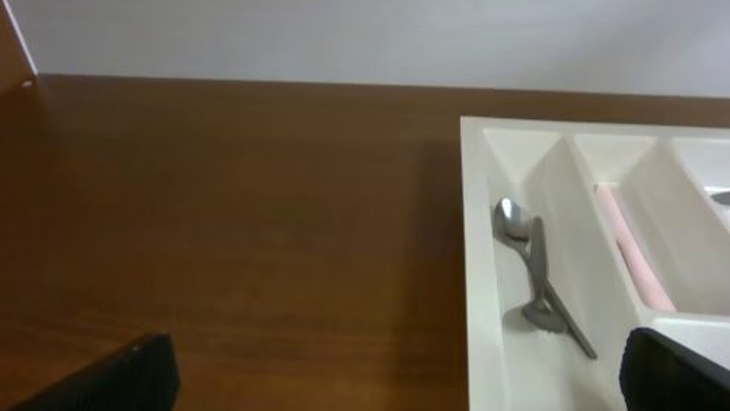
The spot at (118, 322) is further than the spot at (538, 372) by how much? (in inches) Roughly is fine.
Answer: The camera's distance to the spot at (118, 322) is greater than its distance to the spot at (538, 372) by 2 inches.
Is the spot at (427, 86) nearer to the camera than the spot at (341, 379), or the other way round?
Answer: Between the spot at (341, 379) and the spot at (427, 86), the one that comes first in depth is the spot at (341, 379).
From the spot at (538, 372), how far is the spot at (118, 322)? (in inches) Roughly is fine.
Answer: The actual distance between the spot at (538, 372) and the spot at (118, 322) is close to 11 inches.
